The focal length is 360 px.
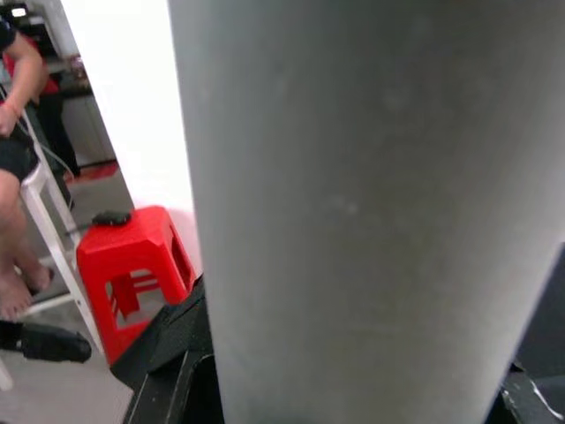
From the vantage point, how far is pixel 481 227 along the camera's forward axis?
0.045m

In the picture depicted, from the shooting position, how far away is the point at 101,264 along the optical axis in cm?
100.6

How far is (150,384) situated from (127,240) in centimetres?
105.5

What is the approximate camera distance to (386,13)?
36 mm

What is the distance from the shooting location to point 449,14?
0.118 ft

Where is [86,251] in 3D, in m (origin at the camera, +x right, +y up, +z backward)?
(-0.548, -0.116, -0.985)

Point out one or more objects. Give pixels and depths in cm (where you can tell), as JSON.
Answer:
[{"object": "red stool", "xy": [132, 261]}, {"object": "seated person", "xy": [18, 132]}, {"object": "leg", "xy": [371, 203], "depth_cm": 4.3}]

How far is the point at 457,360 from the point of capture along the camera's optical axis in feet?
0.177

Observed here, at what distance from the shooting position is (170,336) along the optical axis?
0.070 meters

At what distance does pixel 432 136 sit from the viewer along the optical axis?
40 millimetres

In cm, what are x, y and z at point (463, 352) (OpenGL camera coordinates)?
(2.7, -2.1, -5.3)

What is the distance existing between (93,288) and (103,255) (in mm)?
114

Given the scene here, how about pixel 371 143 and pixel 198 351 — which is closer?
pixel 371 143

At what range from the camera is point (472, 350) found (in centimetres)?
5.3
